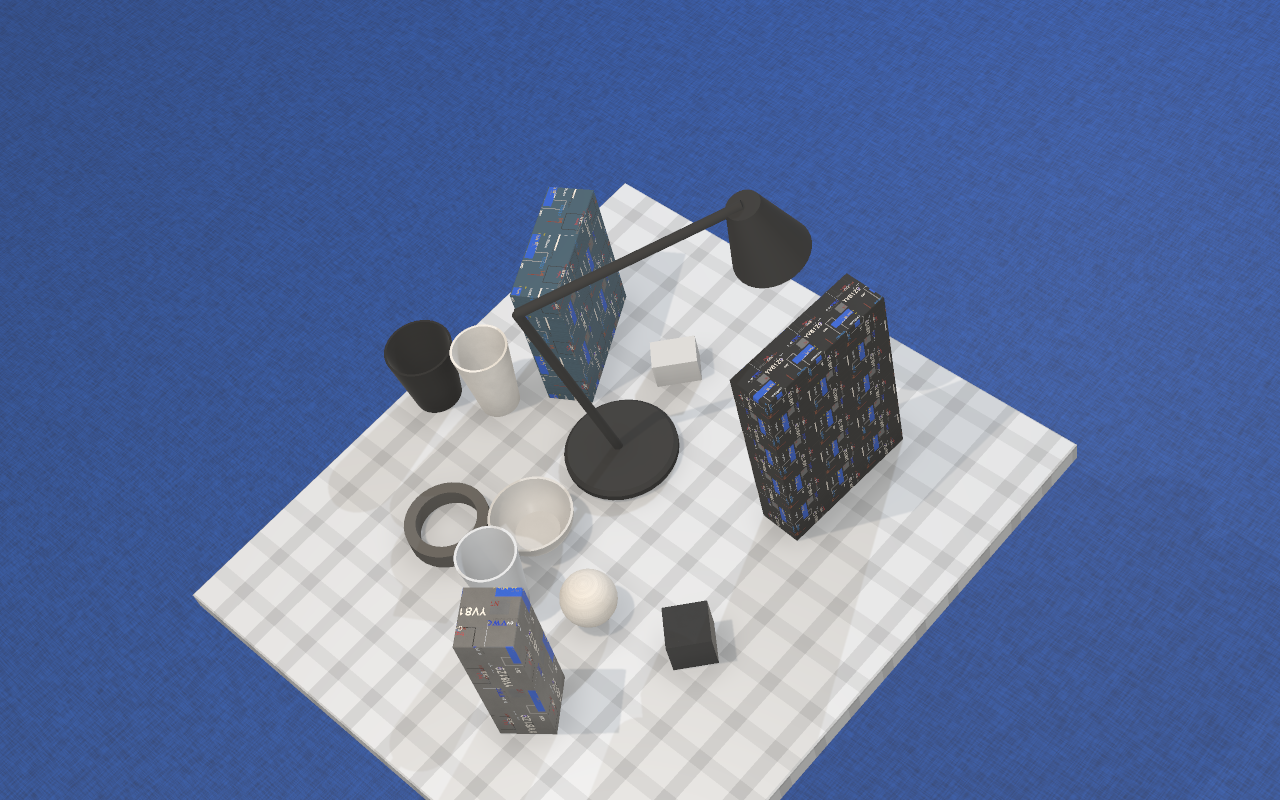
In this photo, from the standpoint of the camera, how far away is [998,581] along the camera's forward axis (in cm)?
287.3

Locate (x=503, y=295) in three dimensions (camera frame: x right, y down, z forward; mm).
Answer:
(-237, -181, 3368)

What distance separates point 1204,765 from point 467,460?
110.4 centimetres

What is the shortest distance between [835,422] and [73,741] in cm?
148.2

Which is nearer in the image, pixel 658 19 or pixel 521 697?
pixel 521 697

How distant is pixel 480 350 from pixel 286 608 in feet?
1.283

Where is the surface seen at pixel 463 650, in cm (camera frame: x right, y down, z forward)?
(-18.2, 25.9, 200.4)

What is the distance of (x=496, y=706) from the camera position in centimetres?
210.9

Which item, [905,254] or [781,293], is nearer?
[781,293]

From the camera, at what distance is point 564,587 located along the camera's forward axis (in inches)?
86.32

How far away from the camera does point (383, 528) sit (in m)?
2.356

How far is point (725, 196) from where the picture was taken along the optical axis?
11.169 ft

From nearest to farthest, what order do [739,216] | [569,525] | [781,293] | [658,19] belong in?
[739,216]
[569,525]
[781,293]
[658,19]

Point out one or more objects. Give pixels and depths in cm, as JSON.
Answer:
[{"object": "ball", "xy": [588, 598], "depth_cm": 217.4}, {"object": "bowl", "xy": [533, 514], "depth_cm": 232.2}]

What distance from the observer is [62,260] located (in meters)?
3.614

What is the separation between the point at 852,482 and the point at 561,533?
0.343m

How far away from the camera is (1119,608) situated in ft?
9.226

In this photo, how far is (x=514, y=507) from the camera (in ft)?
7.605
